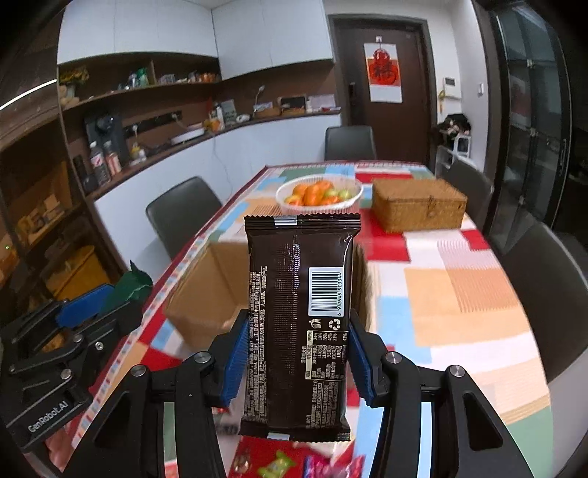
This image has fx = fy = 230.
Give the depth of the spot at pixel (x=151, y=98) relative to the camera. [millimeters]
about 1152 millimetres
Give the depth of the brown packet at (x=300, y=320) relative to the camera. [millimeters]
about 100 millimetres
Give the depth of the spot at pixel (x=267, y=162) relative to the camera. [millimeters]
about 2005 millimetres
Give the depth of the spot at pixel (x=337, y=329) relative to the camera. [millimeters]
about 97 millimetres
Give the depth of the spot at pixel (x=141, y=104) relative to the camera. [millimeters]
about 1085 millimetres
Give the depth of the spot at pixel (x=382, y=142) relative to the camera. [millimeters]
about 2069 millimetres
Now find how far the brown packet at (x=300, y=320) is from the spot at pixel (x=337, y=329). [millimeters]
about 17 millimetres
